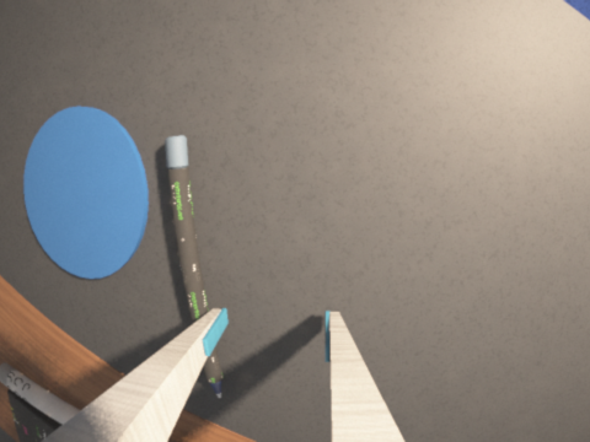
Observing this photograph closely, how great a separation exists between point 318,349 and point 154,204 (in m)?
0.11

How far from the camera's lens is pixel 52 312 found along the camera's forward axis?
170 mm

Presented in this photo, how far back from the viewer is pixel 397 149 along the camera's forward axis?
0.13 metres

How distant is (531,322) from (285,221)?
0.15 metres

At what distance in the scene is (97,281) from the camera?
160mm

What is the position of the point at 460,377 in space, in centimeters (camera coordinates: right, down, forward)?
(9.2, 8.9, 15.5)

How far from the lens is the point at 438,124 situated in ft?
0.42

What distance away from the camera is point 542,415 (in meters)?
0.16

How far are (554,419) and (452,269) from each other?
0.582ft

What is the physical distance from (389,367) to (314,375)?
0.130 feet

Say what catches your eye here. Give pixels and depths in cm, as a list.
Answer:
- marker [36, 394]: 17.6 cm
- pen [188, 246]: 14.0 cm
- coaster [86, 192]: 14.4 cm

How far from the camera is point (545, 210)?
131 mm

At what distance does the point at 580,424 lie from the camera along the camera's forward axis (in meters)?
0.16

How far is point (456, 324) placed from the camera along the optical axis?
5.81 inches

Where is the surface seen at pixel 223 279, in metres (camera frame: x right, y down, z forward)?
(-0.034, 0.027, 0.152)
